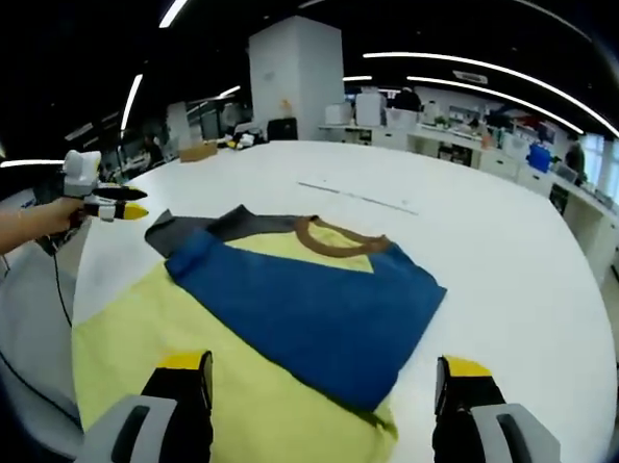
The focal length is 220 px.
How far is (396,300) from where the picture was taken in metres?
0.195

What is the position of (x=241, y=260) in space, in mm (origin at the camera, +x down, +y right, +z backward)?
(36, -87, -271)

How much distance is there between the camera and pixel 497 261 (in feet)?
0.753

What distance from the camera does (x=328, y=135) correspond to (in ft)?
9.768

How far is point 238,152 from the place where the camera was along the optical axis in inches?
43.84

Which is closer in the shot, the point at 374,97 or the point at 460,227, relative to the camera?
the point at 460,227

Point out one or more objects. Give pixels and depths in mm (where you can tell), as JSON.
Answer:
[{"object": "brown collar", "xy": [335, 236], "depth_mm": 304}, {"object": "white pillar", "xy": [293, 85], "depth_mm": 2456}, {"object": "thin pale strip", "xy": [354, 196], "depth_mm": 439}, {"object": "blue sleeve", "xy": [308, 299], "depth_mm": 208}, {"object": "grey sleeve", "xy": [194, 228]}]

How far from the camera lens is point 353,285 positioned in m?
0.219

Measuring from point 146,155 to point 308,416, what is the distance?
5390 millimetres

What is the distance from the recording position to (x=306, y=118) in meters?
2.685

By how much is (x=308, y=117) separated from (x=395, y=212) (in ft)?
9.125

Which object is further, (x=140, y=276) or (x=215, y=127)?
(x=215, y=127)

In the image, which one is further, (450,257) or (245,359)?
(450,257)

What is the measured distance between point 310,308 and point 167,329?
0.505 ft

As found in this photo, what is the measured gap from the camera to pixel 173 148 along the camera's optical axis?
432.5 centimetres

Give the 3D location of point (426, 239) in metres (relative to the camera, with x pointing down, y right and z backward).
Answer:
(0.009, 0.170, -0.290)

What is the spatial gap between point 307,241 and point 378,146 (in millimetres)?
2222

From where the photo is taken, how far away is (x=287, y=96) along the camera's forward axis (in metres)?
2.586
